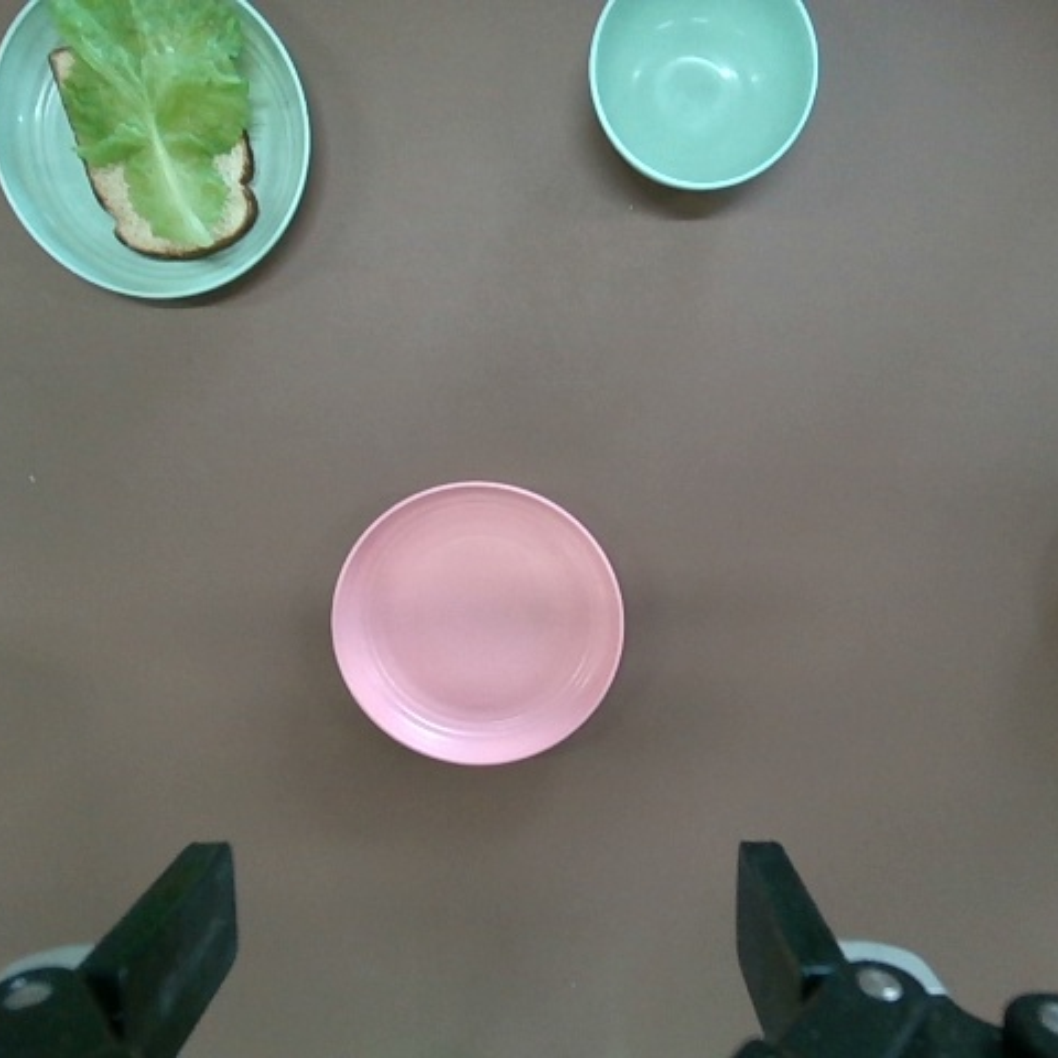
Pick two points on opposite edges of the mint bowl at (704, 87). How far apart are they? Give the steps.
Actual span ~ 13.0 cm
Edge pixels: (594, 95), (814, 95)
Span in pixels = 814 - 594 = 220 px
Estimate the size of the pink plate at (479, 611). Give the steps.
Actual span ~ 19.8 cm
Edge pixels: (333, 623), (622, 623)
Span in pixels = 622 - 333 = 289 px
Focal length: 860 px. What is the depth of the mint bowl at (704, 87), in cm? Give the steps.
Depth = focal length * actual span / span in pixels = 860 * 13.0 / 220 = 50.8 cm
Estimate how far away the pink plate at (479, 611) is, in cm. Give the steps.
Depth = focal length * actual span / span in pixels = 860 * 19.8 / 289 = 58.9 cm
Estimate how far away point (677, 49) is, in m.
0.53
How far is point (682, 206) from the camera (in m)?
0.56
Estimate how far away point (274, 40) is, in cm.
52.7
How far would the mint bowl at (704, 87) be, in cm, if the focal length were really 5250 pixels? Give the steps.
Depth = focal length * actual span / span in pixels = 5250 * 13.0 / 220 = 310.2 cm
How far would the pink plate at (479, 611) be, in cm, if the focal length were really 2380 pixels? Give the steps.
Depth = focal length * actual span / span in pixels = 2380 * 19.8 / 289 = 163.1 cm
